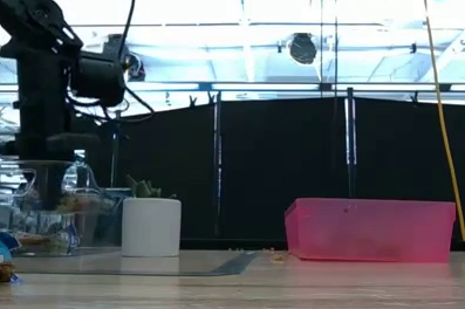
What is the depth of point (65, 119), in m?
0.52
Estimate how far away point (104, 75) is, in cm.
54.0
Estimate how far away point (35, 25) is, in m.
0.49
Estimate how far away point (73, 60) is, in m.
0.53
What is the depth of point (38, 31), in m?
0.49
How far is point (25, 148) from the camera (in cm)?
51.2
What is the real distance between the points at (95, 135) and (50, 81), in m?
0.10
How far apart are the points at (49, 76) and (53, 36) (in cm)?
5.9
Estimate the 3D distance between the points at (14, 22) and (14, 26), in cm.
0.8
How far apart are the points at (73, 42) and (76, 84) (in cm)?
5.6
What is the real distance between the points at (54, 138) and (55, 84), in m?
0.10
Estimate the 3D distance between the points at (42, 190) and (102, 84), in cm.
16.6
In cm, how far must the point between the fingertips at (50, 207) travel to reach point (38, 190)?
2.9
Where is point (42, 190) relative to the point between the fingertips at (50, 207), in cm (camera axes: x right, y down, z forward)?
0.0, -2.4, -2.0
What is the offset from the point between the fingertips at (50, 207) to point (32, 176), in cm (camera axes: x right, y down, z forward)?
-1.8, -4.3, -1.3
